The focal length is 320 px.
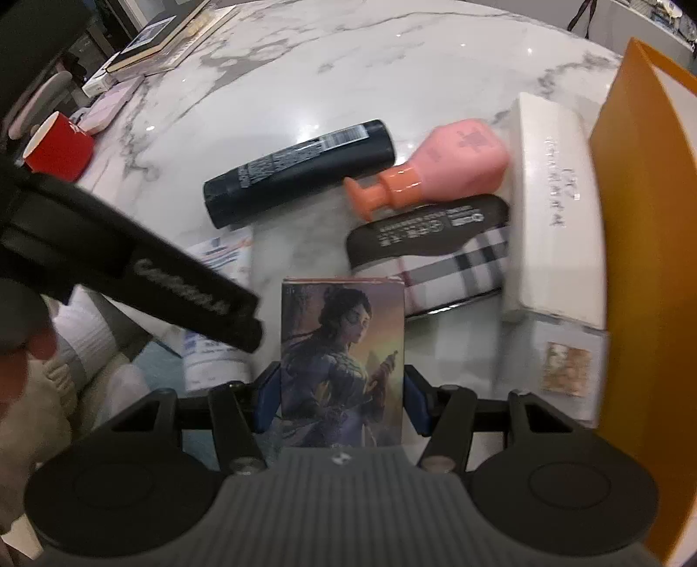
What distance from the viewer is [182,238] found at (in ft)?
0.773

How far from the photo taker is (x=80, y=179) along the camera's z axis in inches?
12.47

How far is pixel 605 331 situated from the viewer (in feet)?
0.391

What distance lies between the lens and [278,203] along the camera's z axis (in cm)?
21.5

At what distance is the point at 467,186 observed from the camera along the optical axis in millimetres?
176

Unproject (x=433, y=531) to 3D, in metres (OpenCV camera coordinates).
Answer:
(0.013, 0.034, 0.037)

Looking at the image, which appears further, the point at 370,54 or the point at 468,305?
the point at 370,54

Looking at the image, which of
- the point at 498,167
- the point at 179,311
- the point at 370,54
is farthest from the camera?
the point at 370,54

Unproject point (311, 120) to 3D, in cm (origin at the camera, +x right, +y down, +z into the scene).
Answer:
(-2.9, -15.0, 25.5)

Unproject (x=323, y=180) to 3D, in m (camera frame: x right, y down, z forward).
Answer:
(-0.015, -0.075, 0.207)

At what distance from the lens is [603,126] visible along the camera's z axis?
16.6cm

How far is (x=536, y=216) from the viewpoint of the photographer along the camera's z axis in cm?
14.0

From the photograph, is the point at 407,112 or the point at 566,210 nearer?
the point at 566,210

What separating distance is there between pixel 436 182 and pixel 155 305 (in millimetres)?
158

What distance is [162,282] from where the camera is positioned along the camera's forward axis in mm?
77

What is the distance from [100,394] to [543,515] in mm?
328

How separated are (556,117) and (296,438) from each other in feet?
0.780

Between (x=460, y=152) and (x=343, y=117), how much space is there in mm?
125

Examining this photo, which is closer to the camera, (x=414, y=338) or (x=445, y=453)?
(x=445, y=453)

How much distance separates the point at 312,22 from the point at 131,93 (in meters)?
0.302

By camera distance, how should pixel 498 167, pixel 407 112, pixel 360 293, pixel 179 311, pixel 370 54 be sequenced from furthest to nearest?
pixel 370 54 → pixel 407 112 → pixel 498 167 → pixel 360 293 → pixel 179 311

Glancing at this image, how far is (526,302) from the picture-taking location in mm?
129

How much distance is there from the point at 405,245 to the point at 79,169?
1.427 ft
